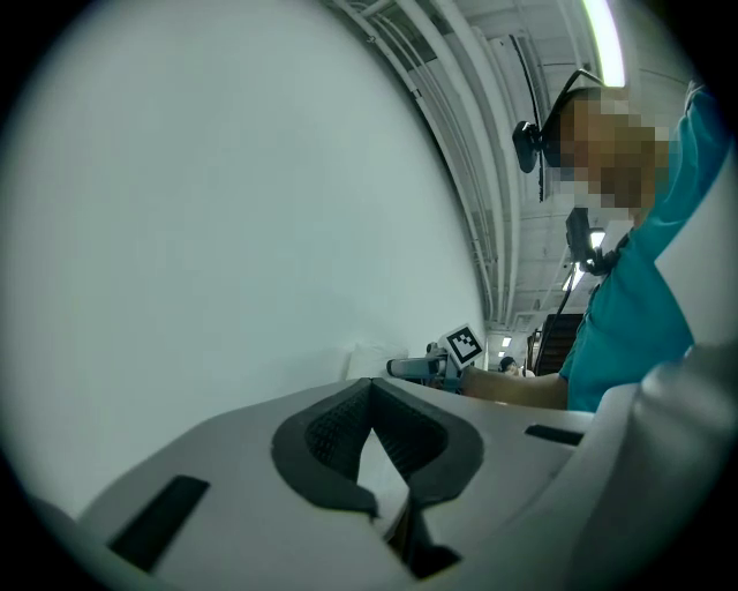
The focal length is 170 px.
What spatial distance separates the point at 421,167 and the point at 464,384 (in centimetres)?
90.3

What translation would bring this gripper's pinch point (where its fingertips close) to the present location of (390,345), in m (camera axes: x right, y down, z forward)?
(0.048, 0.073, 0.314)

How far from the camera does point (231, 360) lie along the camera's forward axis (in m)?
0.17

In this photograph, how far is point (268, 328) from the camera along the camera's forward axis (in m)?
0.21

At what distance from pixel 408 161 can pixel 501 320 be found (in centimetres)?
341.9

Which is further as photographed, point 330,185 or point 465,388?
point 330,185

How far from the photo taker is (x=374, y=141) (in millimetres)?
416

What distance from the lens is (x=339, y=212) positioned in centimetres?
31.2

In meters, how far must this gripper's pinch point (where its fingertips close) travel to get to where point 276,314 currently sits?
0.17

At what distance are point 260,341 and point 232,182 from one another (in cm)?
20.7

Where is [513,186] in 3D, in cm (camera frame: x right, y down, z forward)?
(103.0, -77.2, 89.5)

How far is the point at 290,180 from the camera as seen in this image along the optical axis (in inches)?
9.05

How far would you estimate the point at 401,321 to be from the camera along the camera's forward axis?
47.9 centimetres

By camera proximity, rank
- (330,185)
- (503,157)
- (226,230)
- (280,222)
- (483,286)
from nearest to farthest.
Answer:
(226,230) → (280,222) → (330,185) → (503,157) → (483,286)

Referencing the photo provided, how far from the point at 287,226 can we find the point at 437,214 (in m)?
0.83

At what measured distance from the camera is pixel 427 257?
0.66 m

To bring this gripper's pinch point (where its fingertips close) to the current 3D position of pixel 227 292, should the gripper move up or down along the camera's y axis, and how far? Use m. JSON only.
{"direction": "up", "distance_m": 0.057}

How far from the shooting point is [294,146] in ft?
0.76

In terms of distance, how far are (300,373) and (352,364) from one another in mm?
102

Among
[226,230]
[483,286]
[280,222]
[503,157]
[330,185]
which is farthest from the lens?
[483,286]

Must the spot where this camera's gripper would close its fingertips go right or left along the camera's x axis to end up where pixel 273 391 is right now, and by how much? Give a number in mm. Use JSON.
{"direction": "left", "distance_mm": 136}

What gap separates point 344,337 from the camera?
12.19 inches

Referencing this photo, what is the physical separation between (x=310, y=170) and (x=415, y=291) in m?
0.44

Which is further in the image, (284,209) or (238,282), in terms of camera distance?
(284,209)

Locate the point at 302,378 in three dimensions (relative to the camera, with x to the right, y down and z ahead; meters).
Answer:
(-0.098, 0.124, 0.239)

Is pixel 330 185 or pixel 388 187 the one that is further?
pixel 388 187

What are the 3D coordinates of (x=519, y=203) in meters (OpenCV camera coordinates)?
(1.258, -0.762, 1.074)
